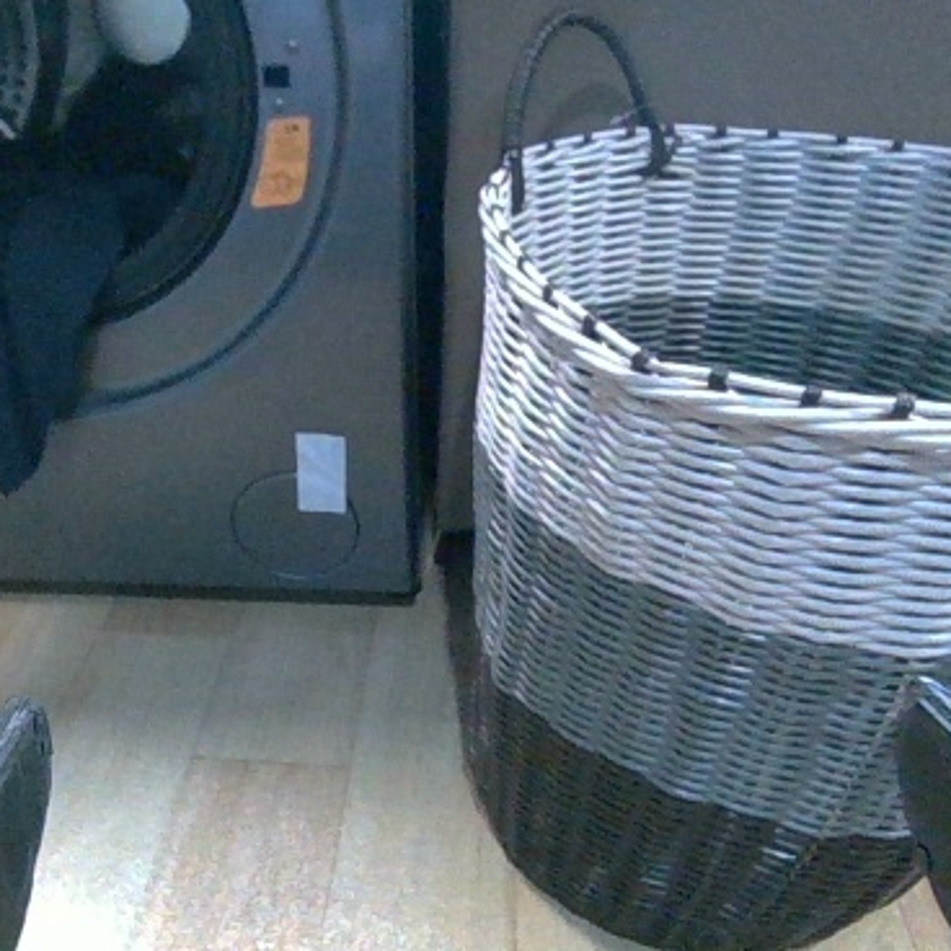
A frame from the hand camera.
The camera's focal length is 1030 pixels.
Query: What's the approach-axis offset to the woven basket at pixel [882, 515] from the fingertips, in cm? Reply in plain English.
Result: Measured along the approach axis, the fingertips are short of the woven basket at pixel [882, 515] by 30.1 centimeters.
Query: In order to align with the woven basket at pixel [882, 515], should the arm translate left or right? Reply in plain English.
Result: The lateral correction needed for the woven basket at pixel [882, 515] is to the right.
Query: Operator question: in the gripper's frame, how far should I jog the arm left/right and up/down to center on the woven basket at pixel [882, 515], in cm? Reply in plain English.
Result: In the end effector's frame, pointing the fingers straight at the woven basket at pixel [882, 515] calls for a shift of 21.5 centimeters to the right and 16.4 centimeters down.
